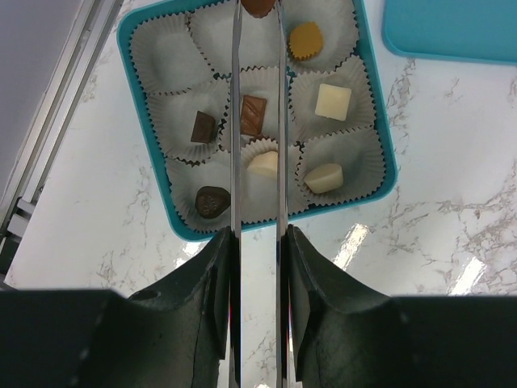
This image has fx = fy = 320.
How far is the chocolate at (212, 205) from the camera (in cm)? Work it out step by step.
True size: about 2.9 cm
Edge pixels: (212, 187), (212, 218)
Size in the image = 218 - 187 = 31 px
Distance = focal length * true size / size in the image = 320 * 2.9 / 31 = 29.9 cm
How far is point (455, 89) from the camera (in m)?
0.28
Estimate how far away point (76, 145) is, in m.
0.31
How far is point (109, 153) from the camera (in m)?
0.31
